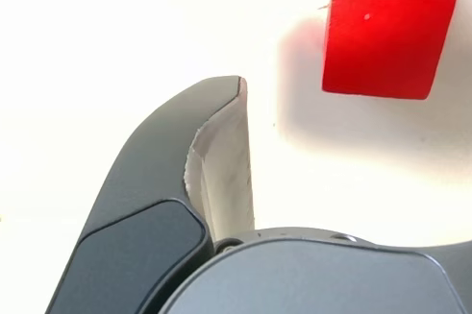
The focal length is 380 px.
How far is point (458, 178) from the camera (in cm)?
20.1
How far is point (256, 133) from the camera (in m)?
0.21
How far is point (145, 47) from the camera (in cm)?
19.9
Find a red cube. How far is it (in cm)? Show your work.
Location: (390, 13)
Endpoints: (327, 27), (444, 37)
Apparent span = √((444 - 327)² + (37 - 27)²) = 117 px
Real span ≈ 4.0 cm
Depth = focal length · real span / apparent span = 380 · 4.0 / 117 = 13.0 cm
